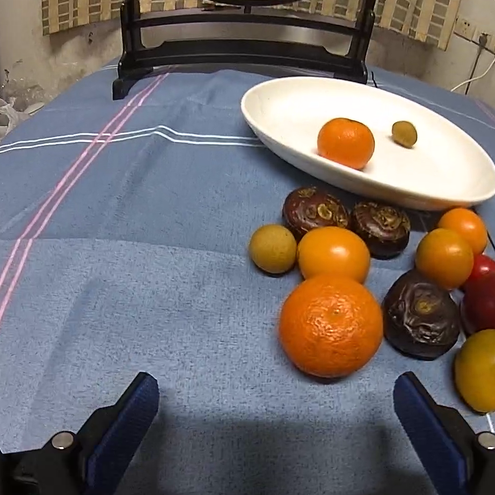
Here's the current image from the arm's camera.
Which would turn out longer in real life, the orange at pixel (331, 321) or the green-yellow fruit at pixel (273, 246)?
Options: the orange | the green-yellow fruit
the orange
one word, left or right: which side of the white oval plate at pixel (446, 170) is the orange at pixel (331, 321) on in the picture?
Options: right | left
left
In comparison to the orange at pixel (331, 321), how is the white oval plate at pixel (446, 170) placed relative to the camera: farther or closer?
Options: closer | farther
farther
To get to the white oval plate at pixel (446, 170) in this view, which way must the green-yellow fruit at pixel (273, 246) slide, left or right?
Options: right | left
right
